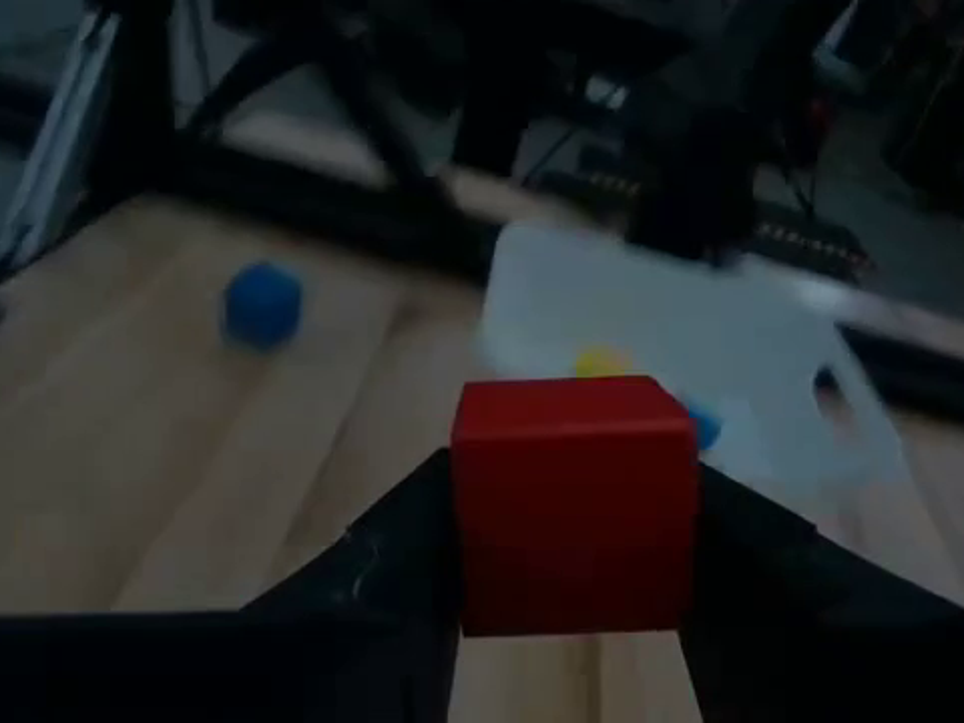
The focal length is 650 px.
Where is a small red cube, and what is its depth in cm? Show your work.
Position in the image: (573, 497)
Edges: (454, 511), (700, 502)
Span in pixels = sqrt((700 - 454)**2 + (511 - 502)**2) = 246 px
Real span ~ 3.1 cm
Depth = focal length * real span / span in pixels = 650 * 3.1 / 246 = 8.2 cm
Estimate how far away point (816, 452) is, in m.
0.328
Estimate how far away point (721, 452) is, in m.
0.362
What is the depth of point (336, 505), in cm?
28.9
